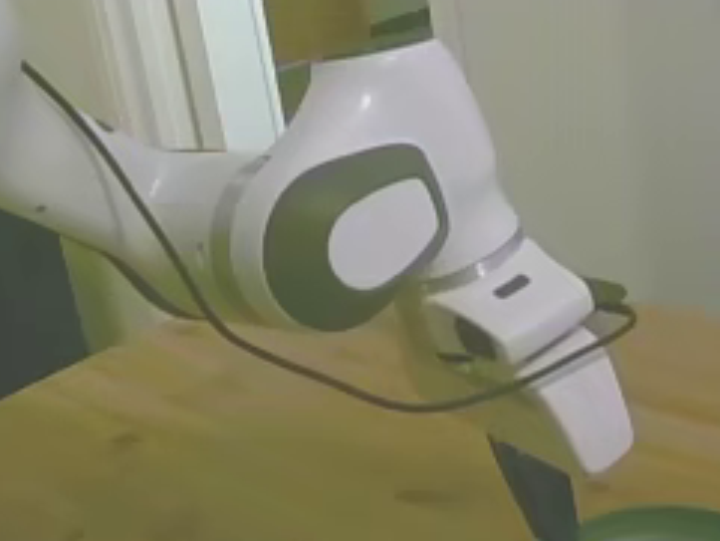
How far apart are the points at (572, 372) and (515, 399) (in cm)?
5.3
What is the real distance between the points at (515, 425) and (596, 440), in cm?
6.6
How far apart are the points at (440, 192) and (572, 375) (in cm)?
12.0
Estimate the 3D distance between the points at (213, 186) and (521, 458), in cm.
25.4
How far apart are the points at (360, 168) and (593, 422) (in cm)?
18.7
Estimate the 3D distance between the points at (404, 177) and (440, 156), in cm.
4.2
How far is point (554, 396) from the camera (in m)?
0.622
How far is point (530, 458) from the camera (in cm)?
70.3
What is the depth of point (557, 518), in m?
0.727
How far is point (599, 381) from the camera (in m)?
0.635
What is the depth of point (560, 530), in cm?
73.1
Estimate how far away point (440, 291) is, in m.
0.653
